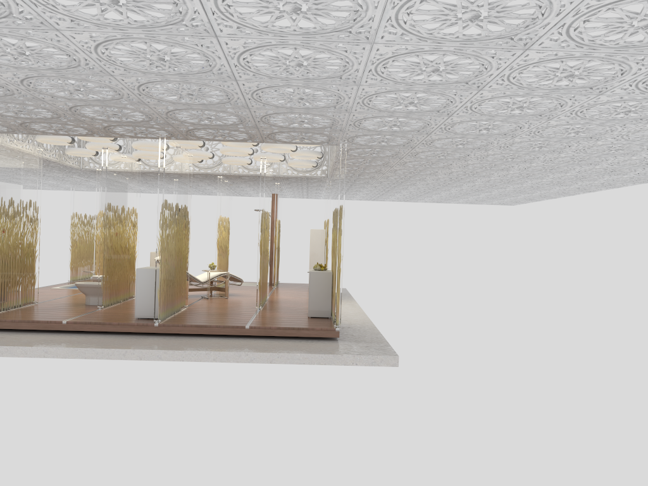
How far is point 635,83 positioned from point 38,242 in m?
8.86

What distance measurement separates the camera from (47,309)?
28.8 ft

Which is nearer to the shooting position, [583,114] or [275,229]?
[583,114]

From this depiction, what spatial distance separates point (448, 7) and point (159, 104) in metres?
4.11

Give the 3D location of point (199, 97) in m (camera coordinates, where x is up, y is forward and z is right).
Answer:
(1.65, 6.35, -1.41)

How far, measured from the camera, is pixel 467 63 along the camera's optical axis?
4.92m

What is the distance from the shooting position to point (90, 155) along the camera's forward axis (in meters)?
13.1

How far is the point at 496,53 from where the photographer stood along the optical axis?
15.1 feet

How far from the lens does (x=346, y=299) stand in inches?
529

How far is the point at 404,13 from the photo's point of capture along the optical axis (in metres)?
3.86

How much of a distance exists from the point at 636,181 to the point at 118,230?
11.3 m

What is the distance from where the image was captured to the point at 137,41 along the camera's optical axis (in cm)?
458

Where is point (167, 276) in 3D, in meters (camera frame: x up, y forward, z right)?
(-0.49, 8.08, -2.26)

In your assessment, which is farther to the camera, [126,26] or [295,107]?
[295,107]

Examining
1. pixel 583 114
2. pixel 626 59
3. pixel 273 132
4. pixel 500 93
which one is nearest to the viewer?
pixel 626 59

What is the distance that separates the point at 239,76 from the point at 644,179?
34.5ft

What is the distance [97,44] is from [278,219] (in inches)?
365

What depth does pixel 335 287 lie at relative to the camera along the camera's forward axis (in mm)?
7973

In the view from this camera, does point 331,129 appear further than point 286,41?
Yes

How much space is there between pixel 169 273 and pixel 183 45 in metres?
4.29

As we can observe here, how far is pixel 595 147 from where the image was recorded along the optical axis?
28.5ft

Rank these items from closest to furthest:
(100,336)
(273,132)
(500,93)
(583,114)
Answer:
(500,93)
(583,114)
(100,336)
(273,132)

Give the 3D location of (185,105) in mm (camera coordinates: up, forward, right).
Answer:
(1660, 6800, -1683)
